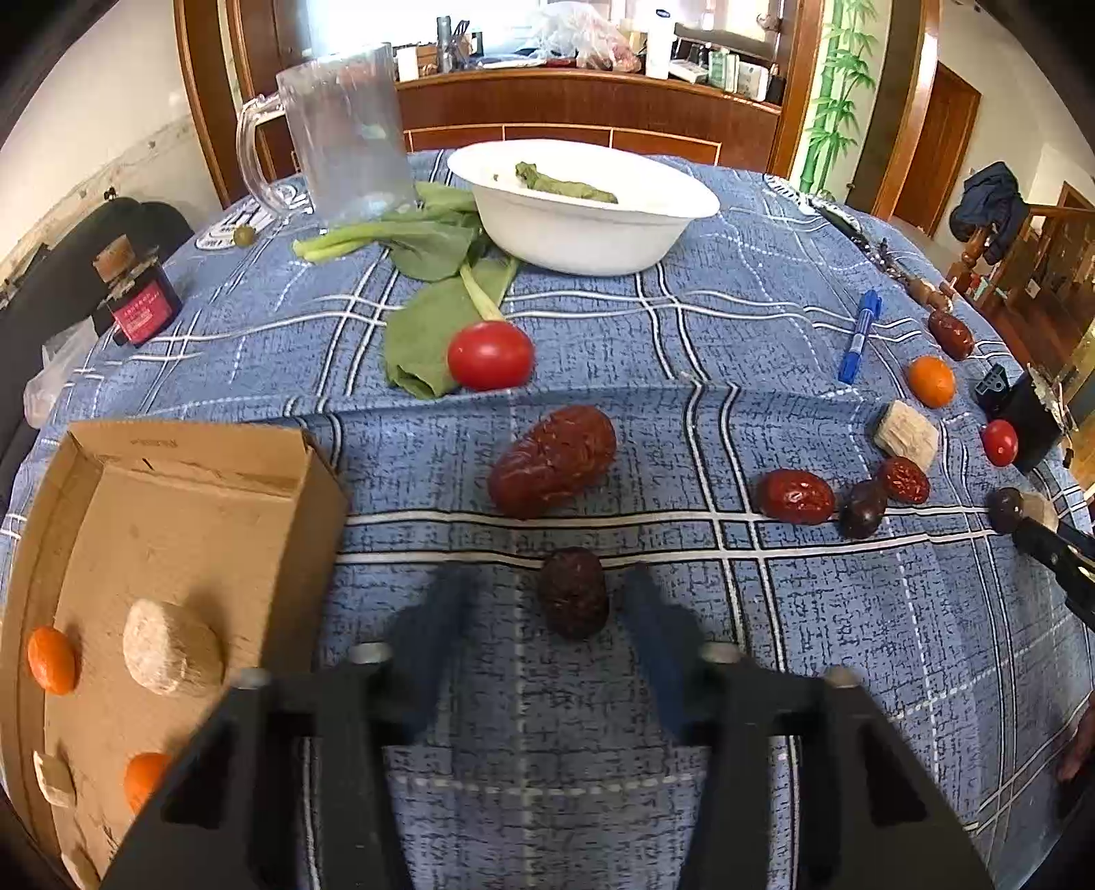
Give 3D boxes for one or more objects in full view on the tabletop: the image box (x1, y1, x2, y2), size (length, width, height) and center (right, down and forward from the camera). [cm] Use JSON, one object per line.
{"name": "dried red date", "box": [759, 470, 836, 524], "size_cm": [3.0, 1.4, 1.6], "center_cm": [8.8, 2.0, 13.2]}
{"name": "dried red date", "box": [488, 405, 617, 518], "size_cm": [4.3, 2.4, 2.1], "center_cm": [0.2, 0.9, 13.5]}

